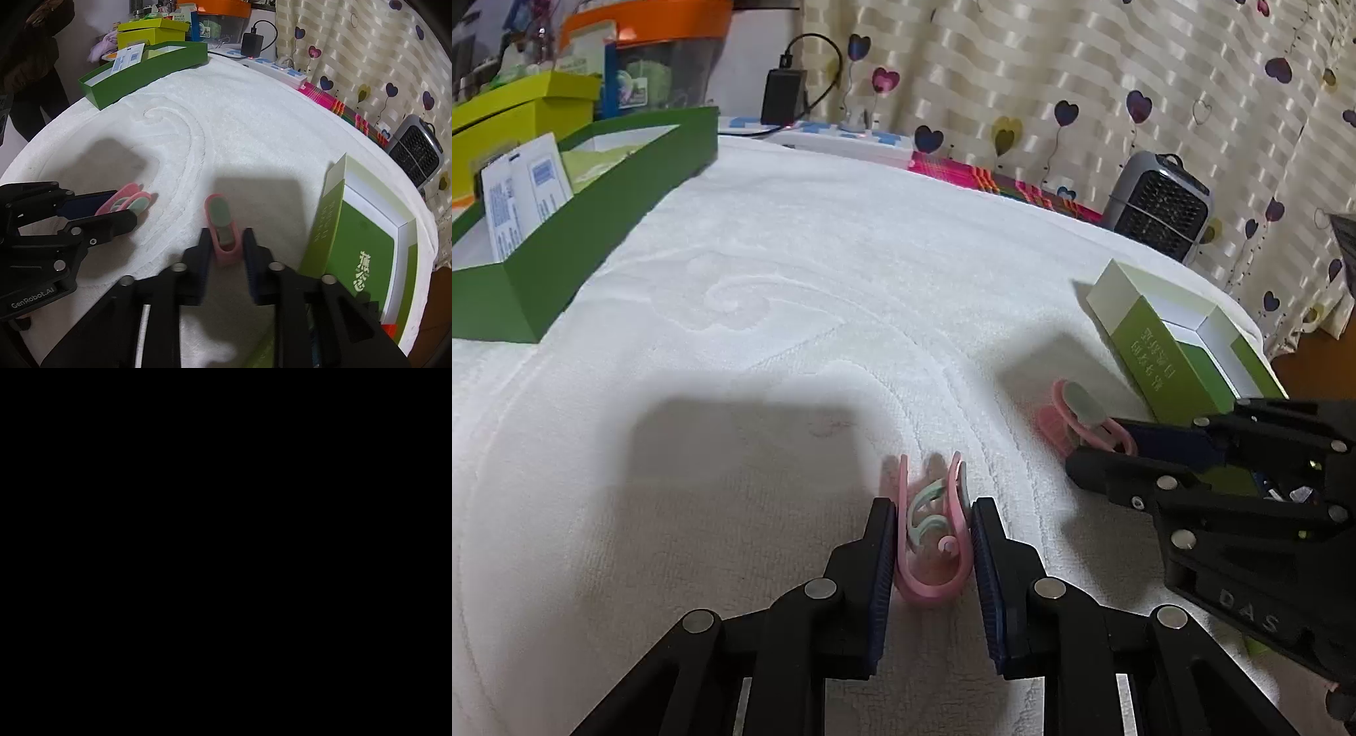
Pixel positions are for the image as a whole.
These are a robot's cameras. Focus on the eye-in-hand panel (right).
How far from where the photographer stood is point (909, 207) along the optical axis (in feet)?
0.923

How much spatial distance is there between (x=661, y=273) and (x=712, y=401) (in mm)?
87

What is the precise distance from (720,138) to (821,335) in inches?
11.58

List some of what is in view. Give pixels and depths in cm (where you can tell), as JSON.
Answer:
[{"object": "long green tray", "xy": [569, 236]}, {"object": "white towel", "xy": [733, 353], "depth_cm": 15.0}, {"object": "grey fan heater", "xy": [1158, 206], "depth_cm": 35.3}]

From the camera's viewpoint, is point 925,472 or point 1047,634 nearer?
point 1047,634

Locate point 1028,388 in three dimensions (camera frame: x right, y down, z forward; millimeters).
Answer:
(57, 9, 180)

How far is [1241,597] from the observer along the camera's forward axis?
0.060 metres

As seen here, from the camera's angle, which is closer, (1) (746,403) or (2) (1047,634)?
(2) (1047,634)

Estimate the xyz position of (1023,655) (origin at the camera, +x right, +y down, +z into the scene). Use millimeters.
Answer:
(21, 52, 58)

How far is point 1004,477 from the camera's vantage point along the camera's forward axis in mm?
142

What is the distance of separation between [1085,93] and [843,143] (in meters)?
0.414

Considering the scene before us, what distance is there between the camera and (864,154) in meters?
0.377

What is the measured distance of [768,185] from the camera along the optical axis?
10.26 inches

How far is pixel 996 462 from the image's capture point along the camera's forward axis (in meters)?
0.146

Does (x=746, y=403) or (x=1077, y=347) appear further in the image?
(x=1077, y=347)

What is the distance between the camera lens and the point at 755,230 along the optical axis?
0.213 meters

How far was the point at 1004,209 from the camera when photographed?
32.7cm

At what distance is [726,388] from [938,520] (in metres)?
0.088
